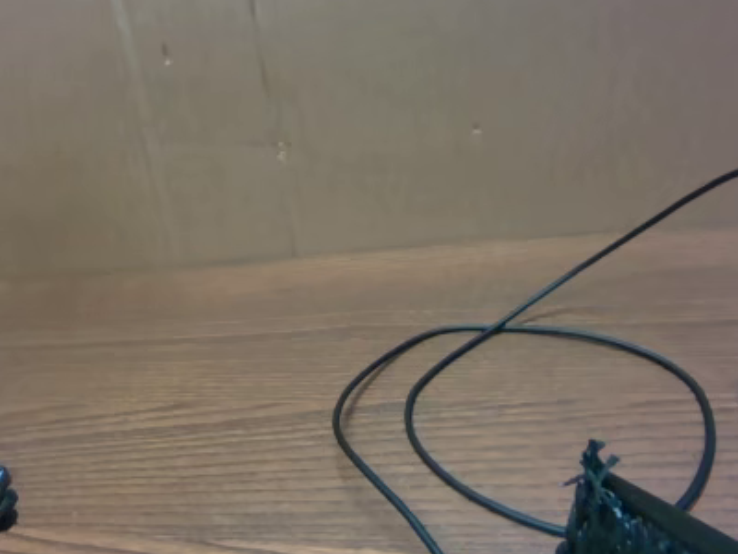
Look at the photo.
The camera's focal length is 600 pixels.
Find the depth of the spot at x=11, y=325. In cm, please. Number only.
58.8
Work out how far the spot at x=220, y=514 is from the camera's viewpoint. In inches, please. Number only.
13.1
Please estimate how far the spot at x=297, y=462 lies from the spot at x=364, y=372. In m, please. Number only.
0.089
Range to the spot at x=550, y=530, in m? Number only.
0.306
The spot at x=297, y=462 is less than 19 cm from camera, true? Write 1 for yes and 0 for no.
0
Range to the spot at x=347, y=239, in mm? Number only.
642
